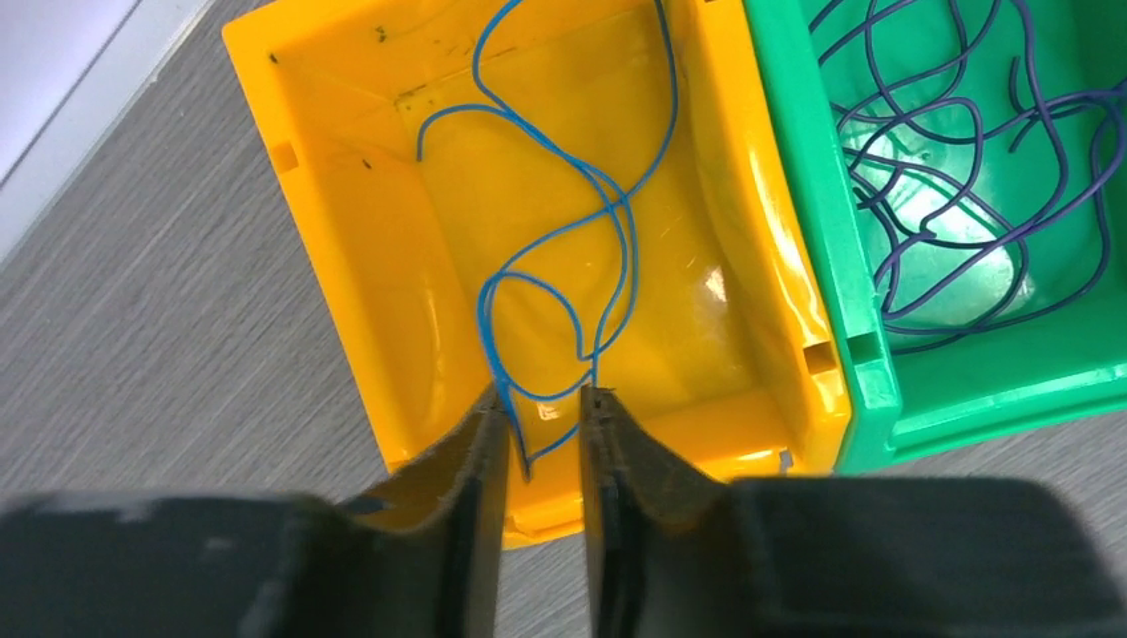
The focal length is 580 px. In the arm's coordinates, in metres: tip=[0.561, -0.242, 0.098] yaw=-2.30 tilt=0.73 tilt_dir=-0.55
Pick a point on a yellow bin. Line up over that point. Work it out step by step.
Yellow bin: at (722, 368)
Spot straight below the gripper: (583, 339)
Gap right in the image ~ 0.053 m
Gap up in the image ~ -0.010 m
Image right, in the arm's axes = (cos(yaw), sin(yaw)) = (cos(-2.30), sin(-2.30)) = (-0.666, -0.746)
Image up, in the arm's axes = (-sin(yaw), cos(yaw)) = (0.746, -0.666)
Move = gap right * image right + gap up * image up = 0.053 * (-0.666, -0.746) + (-0.010) * (0.746, -0.666) = (-0.043, -0.033) m
Goal = tip + move = (0.561, -0.242) + (-0.043, -0.033) = (0.518, -0.275) m
Distance to move = sqrt((-0.043)**2 + (-0.033)**2) = 0.054 m
Lined up before the move (within 0.02 m)? 0.054 >= 0.02, so no
